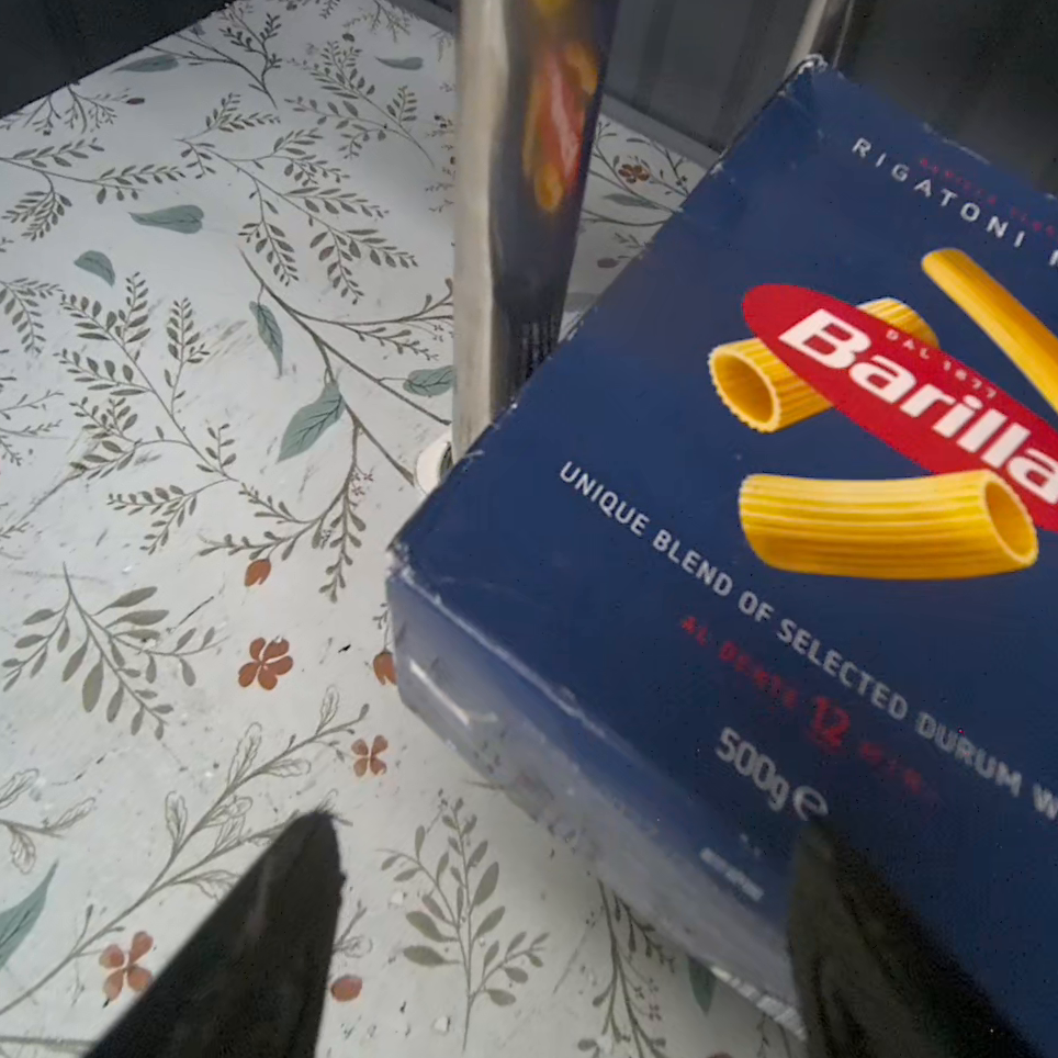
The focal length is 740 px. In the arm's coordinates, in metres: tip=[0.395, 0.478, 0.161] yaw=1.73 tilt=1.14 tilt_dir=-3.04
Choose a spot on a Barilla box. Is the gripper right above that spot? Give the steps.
Barilla box: pixel (835, 554)
Going straight down, the gripper lands at: (506, 974)
Error right in the image ≈ 0.050 m
Error up in the image ≈ 0.053 m
Image right, in the arm's axes = (cos(yaw), sin(yaw)) = (cos(1.73), sin(1.73)) = (-0.159, 0.987)
Image up, in the arm's axes = (-sin(yaw), cos(yaw)) = (-0.987, -0.159)
Move = error right × image right + error up × image up = 0.050 × (-0.159, 0.987) + 0.053 × (-0.987, -0.159) = (-0.060, 0.041) m
Target = tip + move = (0.395, 0.478) + (-0.060, 0.041) = (0.335, 0.519) m
Length of the move = √((-0.060)² + 0.041²) = 0.073 m
Lined up (within 0.02 m)? 0.073 ≥ 0.02, so no
